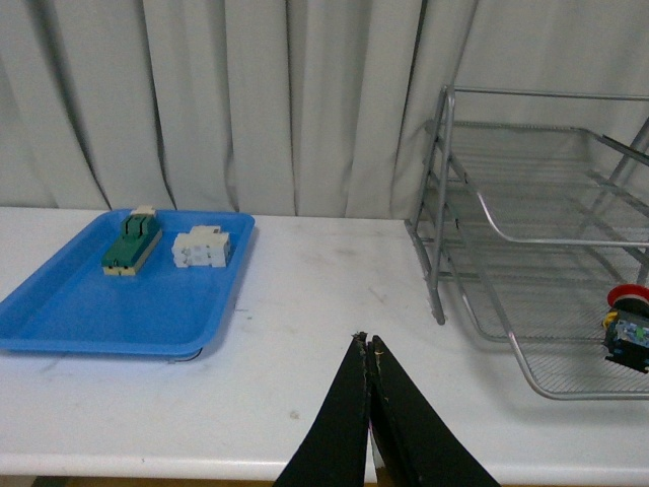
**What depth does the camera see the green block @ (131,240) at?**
The camera is separated from the green block @ (131,240) by 61.0 centimeters.

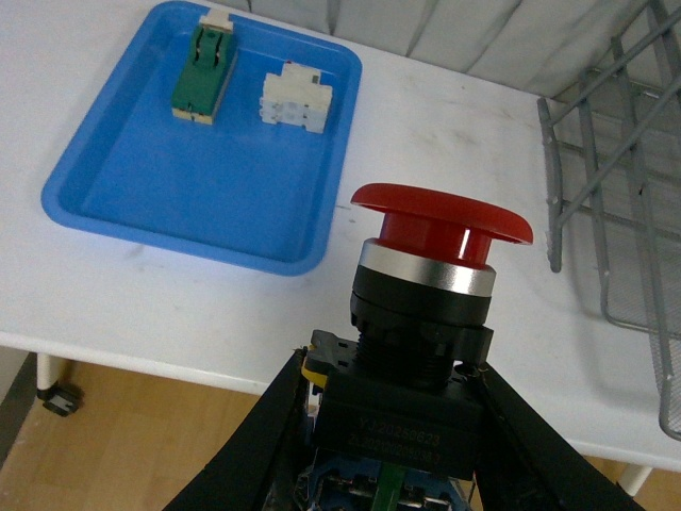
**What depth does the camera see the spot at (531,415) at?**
The camera is separated from the spot at (531,415) by 7.7 centimeters.

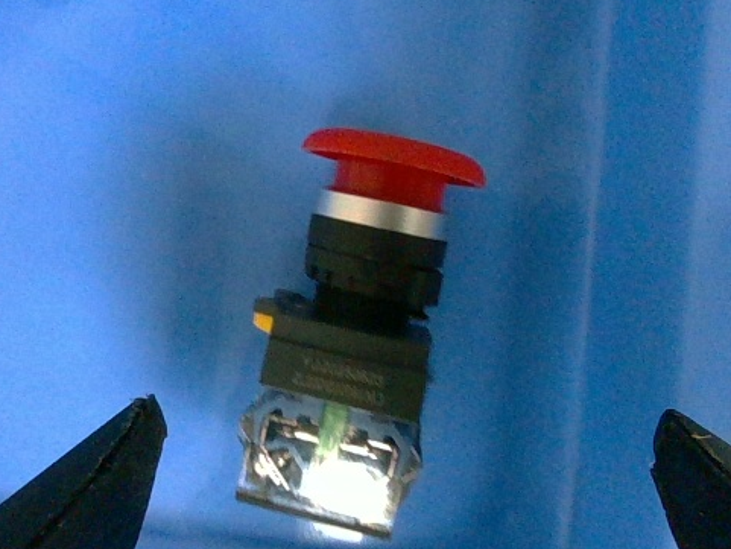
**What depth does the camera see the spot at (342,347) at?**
The camera is separated from the spot at (342,347) by 11.9 centimeters.

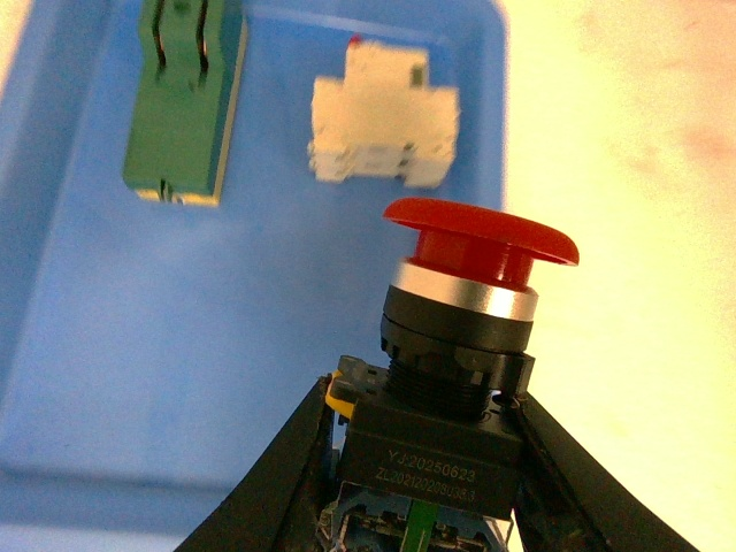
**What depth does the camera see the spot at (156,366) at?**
The camera is separated from the spot at (156,366) by 23.6 centimeters.

